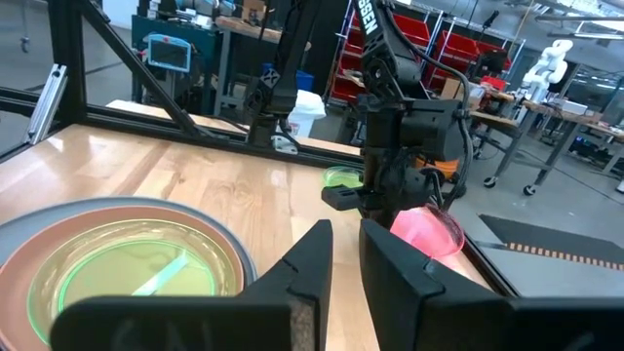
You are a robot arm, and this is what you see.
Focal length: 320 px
Taken left-right from the claw, the grey plate at (20, 228) is located 31.9 centimeters to the left.
Depth-wise, along the approach, the grey plate at (20, 228) lies in front of the fingers by 19.4 centimeters.
